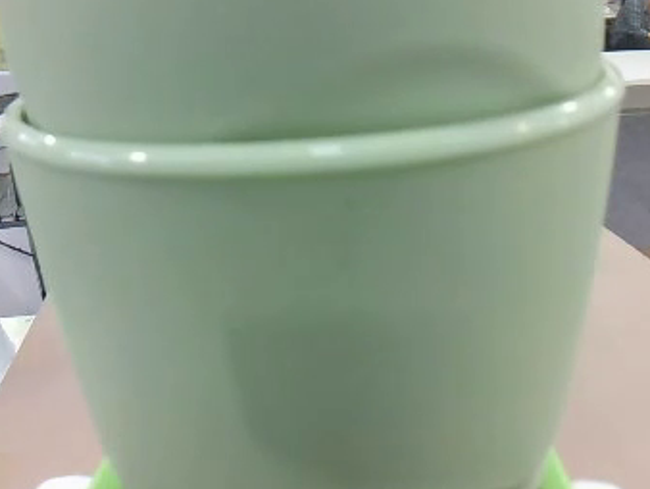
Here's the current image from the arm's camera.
Measured from the camera, point column 410, row 426 is 71 mm away.
The picture puts point column 187, row 434 at a depth of 73 mm.
With point column 120, row 143 set to zero depth, point column 14, row 411 sits at 420 mm.
The camera sees point column 154, row 320 at a depth of 66 mm.
